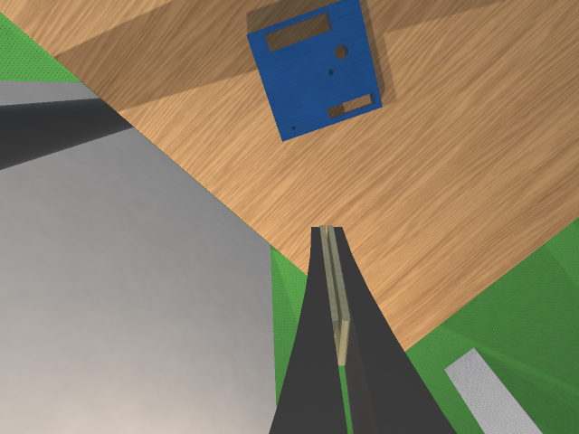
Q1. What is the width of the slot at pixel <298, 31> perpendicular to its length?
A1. About 0.8 inches

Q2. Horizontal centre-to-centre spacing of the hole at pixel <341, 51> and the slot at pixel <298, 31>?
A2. About 2.1 inches

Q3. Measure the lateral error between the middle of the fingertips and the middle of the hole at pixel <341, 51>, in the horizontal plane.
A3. About 4.4 inches

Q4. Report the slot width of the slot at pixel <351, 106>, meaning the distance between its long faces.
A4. About 0.5 inches

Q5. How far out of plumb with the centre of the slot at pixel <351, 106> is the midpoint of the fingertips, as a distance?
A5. About 3.5 inches

